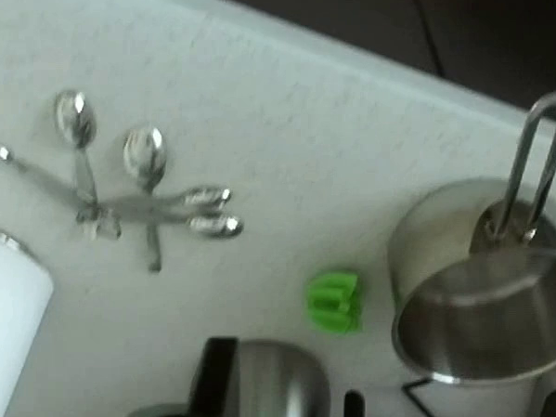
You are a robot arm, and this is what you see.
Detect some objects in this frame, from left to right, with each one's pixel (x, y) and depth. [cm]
metal spoon: [74, 119]; 50.7 cm
metal spoon: [145, 149]; 53.0 cm
metal spoon: [201, 199]; 56.8 cm
metal spoon: [219, 226]; 58.6 cm
green plastic object: [333, 302]; 61.3 cm

